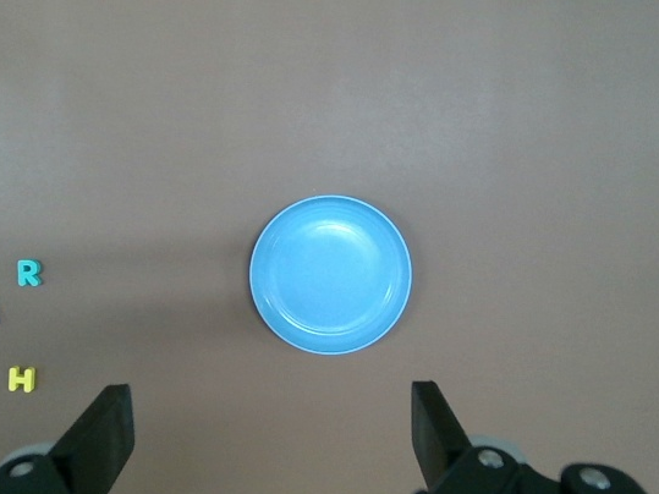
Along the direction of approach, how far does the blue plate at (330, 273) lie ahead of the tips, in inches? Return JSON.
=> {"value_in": 16.9}
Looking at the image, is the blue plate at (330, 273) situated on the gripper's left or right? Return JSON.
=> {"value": "right"}
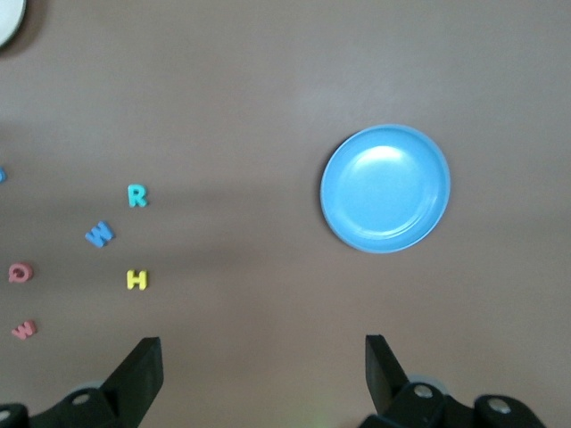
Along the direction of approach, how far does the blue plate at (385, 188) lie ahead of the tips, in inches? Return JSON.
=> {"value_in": 15.4}
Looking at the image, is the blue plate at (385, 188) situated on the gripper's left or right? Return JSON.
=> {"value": "right"}
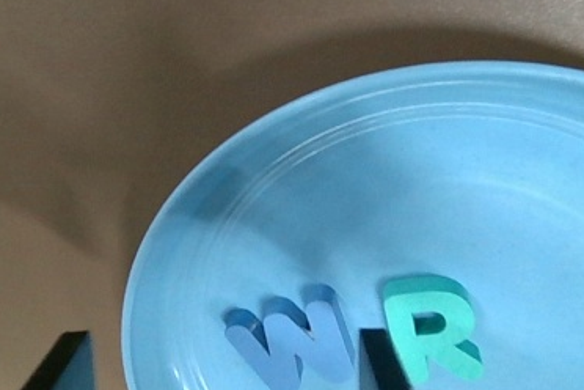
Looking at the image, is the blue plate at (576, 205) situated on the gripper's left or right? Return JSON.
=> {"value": "right"}
